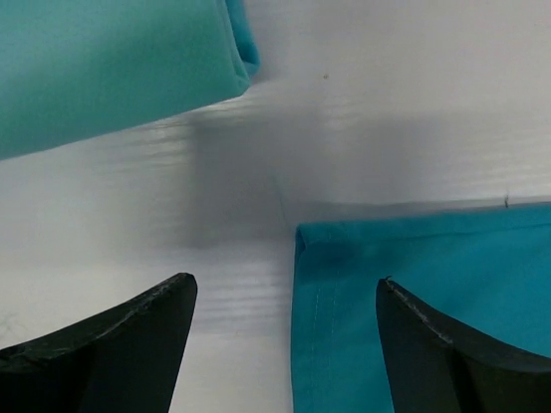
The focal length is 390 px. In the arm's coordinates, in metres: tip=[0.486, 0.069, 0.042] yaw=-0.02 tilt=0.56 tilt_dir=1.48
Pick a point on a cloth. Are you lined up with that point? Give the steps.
Cloth: pixel (525, 274)
Spot straight below the gripper: (283, 263)
Error right in the picture ~ 0.108 m
Error up in the picture ~ -0.005 m
Picture right, in the arm's axes = (cos(yaw), sin(yaw)) = (cos(-0.02), sin(-0.02)) = (1.000, -0.020)
Picture up, in the arm's axes = (-sin(yaw), cos(yaw)) = (0.020, 1.000)
Move = error right * picture right + error up * picture up = 0.108 * (1.000, -0.020) + (-0.005) * (0.020, 1.000) = (0.108, -0.007) m
Target = tip + move = (0.486, 0.069) + (0.108, -0.007) = (0.594, 0.062) m
Length of the move = sqrt(0.108**2 + (-0.007)**2) = 0.108 m
Lined up (within 0.02 m)? 0.108 >= 0.02, so no
